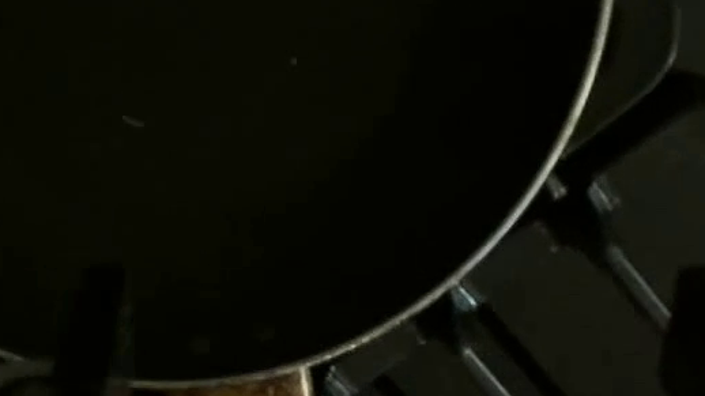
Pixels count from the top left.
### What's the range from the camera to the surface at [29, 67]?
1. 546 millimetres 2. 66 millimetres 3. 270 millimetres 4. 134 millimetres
3

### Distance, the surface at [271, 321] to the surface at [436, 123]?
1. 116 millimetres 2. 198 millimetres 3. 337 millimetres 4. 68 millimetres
4

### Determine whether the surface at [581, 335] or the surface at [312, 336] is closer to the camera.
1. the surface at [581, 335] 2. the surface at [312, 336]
2

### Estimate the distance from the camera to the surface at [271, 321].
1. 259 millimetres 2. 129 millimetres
1

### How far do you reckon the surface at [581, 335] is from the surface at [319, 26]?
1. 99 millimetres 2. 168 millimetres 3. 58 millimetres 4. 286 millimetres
2

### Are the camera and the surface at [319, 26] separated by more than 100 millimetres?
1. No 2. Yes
2

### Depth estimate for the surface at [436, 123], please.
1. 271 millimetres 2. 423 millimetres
1

